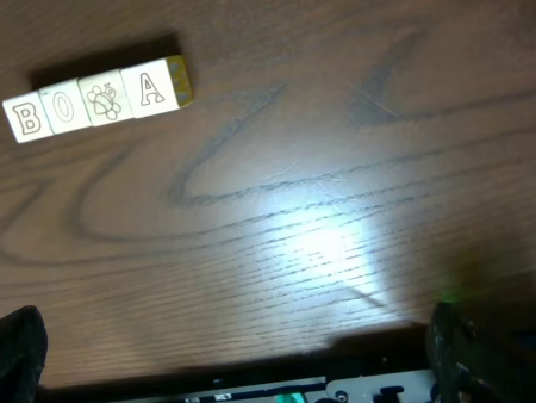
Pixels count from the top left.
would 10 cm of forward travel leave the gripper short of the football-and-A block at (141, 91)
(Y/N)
Y
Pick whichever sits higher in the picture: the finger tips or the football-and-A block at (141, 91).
the football-and-A block at (141, 91)
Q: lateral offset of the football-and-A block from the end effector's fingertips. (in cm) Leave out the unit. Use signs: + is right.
-5.2
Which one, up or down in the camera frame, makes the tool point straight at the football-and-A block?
up
